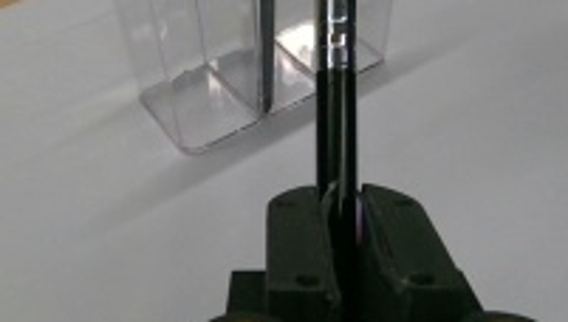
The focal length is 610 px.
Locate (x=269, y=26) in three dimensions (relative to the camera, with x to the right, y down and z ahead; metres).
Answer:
(-0.006, -0.059, 0.273)

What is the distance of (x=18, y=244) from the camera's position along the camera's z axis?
0.858ft

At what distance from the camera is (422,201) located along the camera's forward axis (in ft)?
0.896

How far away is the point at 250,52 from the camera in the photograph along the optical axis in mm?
276

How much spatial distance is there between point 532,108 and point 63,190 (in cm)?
23.4

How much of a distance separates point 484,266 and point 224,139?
0.135 m

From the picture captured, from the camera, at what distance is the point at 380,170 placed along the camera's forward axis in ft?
0.943

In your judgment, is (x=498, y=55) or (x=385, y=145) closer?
(x=385, y=145)

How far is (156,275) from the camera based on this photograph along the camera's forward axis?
249 mm

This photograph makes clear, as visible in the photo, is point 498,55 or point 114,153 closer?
point 114,153

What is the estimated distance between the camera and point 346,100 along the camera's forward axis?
9.5 cm

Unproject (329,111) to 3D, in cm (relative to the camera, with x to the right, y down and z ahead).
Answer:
(0.7, -0.7, 9.5)

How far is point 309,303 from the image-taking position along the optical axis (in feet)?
0.229

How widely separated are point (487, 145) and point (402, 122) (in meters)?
0.042

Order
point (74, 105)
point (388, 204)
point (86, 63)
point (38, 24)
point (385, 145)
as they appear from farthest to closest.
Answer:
point (38, 24) > point (86, 63) > point (74, 105) > point (385, 145) > point (388, 204)

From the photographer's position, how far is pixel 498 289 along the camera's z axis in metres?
0.241

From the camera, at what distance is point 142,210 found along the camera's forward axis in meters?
0.273

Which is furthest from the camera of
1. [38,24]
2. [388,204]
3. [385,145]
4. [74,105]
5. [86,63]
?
[38,24]

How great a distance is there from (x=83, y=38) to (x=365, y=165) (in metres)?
0.190

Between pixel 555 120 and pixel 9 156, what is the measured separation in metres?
0.270

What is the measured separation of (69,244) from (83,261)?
12 millimetres

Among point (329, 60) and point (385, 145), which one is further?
point (385, 145)

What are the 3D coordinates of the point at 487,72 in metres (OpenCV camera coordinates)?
(0.109, -0.047, 0.334)
